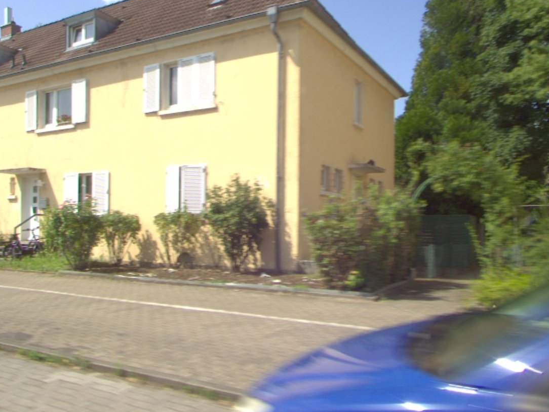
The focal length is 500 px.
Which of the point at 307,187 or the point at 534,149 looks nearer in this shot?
the point at 307,187

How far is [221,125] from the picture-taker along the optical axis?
1317cm

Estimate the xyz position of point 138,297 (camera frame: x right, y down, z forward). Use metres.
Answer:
(-2.41, 1.56, 8.68)

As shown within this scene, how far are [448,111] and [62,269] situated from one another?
16.0 meters

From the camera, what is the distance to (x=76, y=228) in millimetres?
11975

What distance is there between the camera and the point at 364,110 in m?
16.2

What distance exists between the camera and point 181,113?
13813 mm

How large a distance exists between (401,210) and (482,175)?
69.1 inches

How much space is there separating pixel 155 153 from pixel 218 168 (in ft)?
7.38

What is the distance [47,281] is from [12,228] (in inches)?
313

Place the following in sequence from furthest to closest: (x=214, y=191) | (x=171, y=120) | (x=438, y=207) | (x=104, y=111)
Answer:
(x=438, y=207) → (x=104, y=111) → (x=171, y=120) → (x=214, y=191)

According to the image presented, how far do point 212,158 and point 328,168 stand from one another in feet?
10.5

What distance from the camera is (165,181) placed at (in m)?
14.0

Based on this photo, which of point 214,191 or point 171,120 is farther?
point 171,120

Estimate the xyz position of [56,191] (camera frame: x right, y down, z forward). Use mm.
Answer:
(-7268, -461, 16324)

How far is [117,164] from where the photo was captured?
15.0 metres

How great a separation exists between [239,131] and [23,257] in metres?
8.14

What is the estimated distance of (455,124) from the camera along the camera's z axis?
20.0 metres

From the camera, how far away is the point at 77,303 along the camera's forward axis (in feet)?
26.5

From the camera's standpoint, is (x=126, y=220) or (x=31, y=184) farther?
(x=31, y=184)

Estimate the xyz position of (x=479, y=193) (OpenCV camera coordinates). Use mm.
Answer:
(4078, -242, 10104)

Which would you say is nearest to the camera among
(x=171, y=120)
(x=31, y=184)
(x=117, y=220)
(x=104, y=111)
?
(x=117, y=220)

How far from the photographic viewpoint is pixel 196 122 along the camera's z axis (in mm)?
13578
